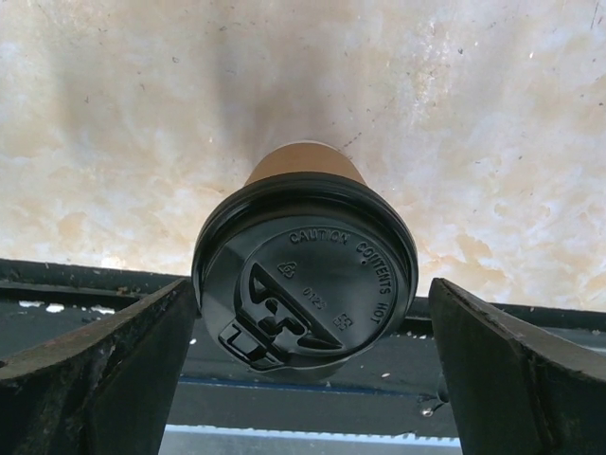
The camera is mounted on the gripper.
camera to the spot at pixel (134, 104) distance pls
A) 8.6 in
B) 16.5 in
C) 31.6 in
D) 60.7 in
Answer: A
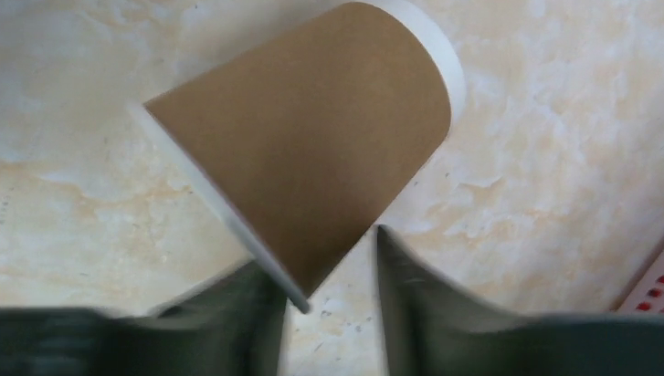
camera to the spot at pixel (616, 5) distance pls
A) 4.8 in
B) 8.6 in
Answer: B
